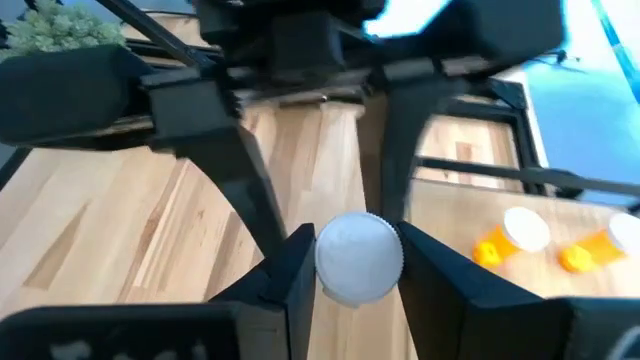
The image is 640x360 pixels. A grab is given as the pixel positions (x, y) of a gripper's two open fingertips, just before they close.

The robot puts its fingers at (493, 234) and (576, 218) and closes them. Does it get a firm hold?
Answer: No

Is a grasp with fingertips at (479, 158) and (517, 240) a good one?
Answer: No

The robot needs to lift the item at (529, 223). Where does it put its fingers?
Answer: [[480, 214], [531, 272]]

